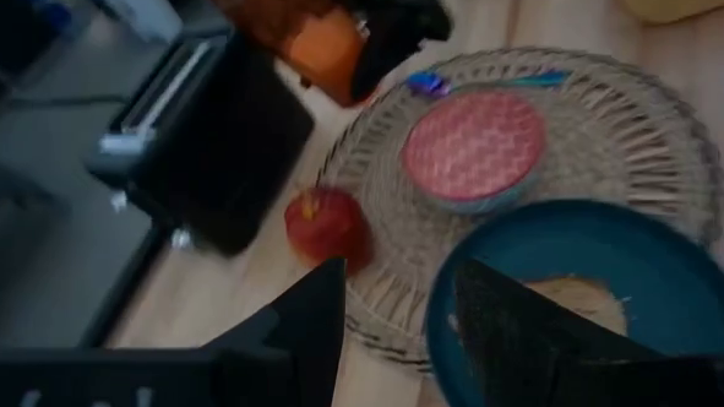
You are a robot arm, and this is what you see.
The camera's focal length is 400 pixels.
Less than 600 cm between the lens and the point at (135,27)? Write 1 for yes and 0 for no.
1

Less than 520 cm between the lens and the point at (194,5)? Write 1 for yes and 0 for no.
1

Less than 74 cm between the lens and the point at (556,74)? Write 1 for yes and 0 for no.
1

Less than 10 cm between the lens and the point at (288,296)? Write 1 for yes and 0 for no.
1

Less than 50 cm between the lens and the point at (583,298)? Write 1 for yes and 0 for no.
1

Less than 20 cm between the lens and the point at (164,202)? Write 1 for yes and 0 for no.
0

